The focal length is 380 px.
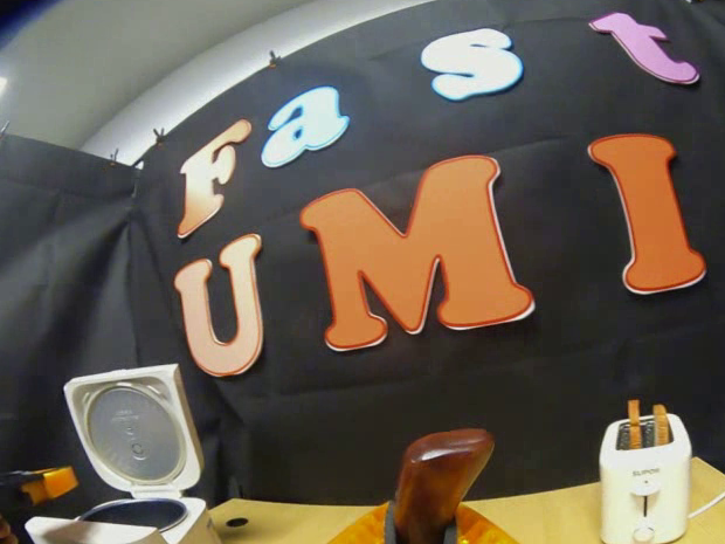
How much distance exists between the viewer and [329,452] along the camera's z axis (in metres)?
0.659

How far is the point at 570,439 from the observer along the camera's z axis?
484 millimetres

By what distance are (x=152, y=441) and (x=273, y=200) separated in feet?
1.868

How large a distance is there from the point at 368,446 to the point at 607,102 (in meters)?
0.850

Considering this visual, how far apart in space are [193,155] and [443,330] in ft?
2.967

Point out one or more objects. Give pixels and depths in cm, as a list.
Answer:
- toaster [644,481]: 26.7 cm

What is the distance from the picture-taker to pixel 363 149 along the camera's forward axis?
70.2 cm

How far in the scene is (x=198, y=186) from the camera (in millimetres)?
929

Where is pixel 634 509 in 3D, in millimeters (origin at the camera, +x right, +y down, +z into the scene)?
(313, 301, 266)

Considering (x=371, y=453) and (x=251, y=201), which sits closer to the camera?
(x=371, y=453)

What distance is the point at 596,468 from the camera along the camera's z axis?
45.9cm

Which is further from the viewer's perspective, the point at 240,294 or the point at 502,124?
the point at 240,294

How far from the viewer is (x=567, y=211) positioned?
1.706ft

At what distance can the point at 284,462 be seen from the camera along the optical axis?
27.77 inches

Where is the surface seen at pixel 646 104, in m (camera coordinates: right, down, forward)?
(0.482, -0.386, 0.479)

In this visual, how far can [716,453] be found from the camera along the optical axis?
1.172 ft

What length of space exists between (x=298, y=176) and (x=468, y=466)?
0.749 m

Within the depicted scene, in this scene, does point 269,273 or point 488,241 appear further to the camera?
point 269,273
